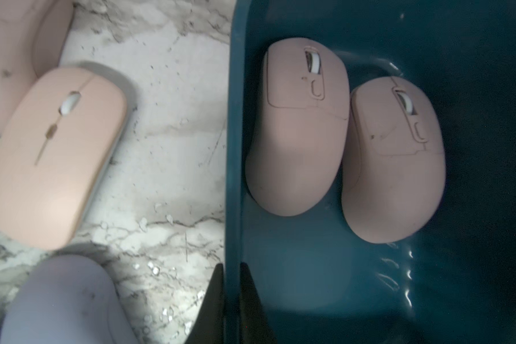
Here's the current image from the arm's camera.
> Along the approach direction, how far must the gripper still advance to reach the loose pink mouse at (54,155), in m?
Roughly 0.040 m ahead of the tips.
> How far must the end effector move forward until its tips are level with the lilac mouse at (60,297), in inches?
It's 0.4 in.
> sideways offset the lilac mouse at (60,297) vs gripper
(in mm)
109 mm to the left, roughly.
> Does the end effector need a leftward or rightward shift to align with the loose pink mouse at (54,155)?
It's left for the loose pink mouse at (54,155).
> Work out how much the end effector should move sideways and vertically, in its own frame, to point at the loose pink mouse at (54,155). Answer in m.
You'd move 0.106 m to the left and 0.044 m up.
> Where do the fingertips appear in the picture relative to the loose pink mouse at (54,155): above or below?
In the picture, the fingertips are below the loose pink mouse at (54,155).
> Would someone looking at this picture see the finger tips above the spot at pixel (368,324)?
Yes.
